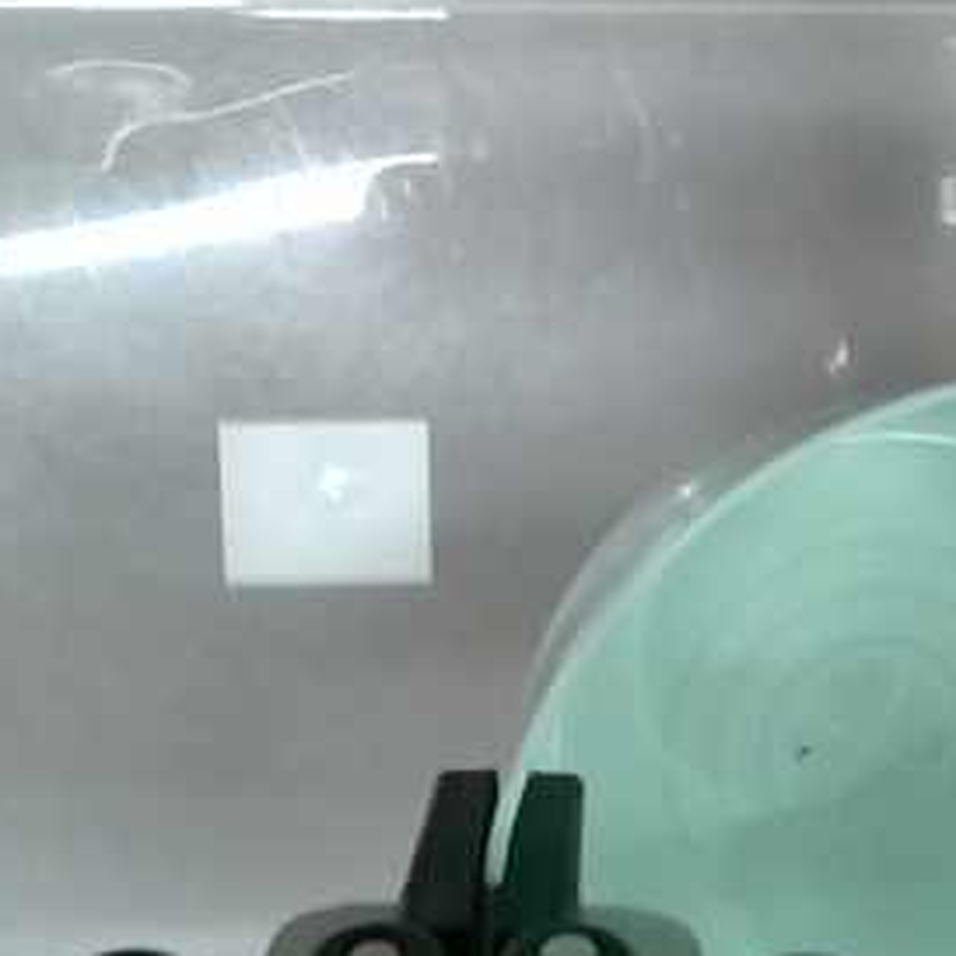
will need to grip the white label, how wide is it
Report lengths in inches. The white label: about 1.8in.
